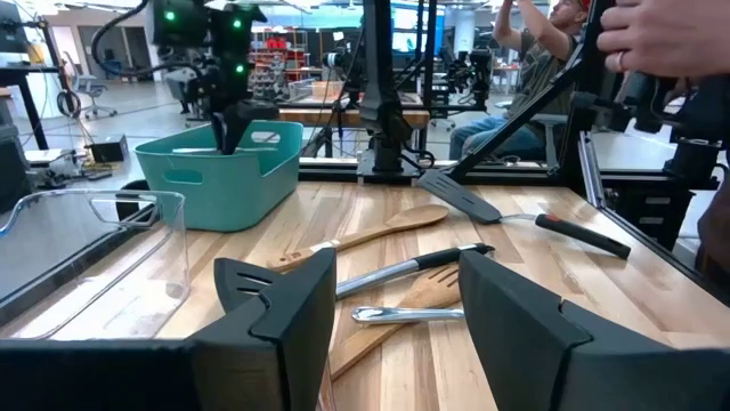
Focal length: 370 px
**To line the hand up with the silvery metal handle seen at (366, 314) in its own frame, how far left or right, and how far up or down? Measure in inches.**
left by 0.5 inches, then down by 6.3 inches

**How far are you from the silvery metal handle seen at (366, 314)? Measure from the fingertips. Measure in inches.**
10.1 inches

